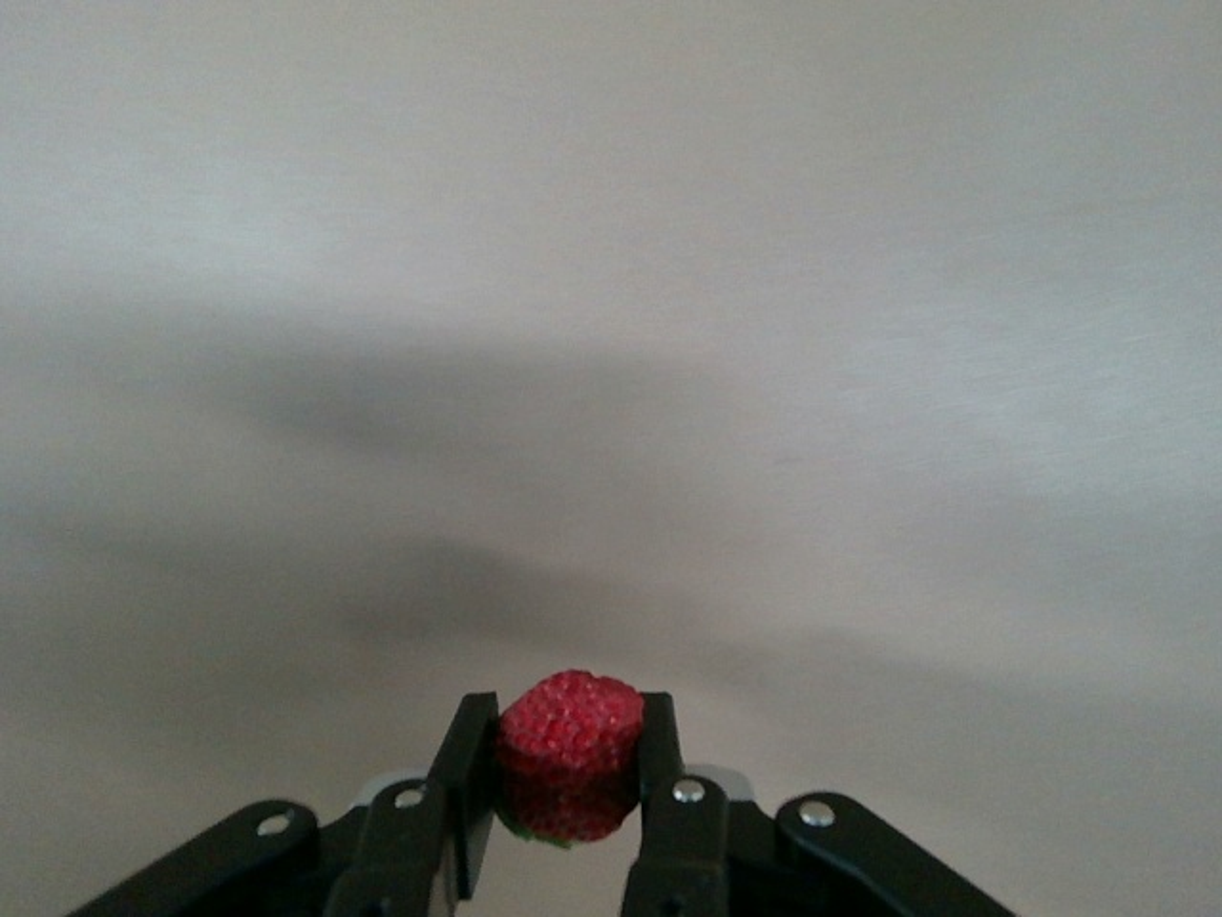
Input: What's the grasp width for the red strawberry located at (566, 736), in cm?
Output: about 2.6 centimeters
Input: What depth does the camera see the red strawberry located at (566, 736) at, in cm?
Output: about 13.7 centimeters
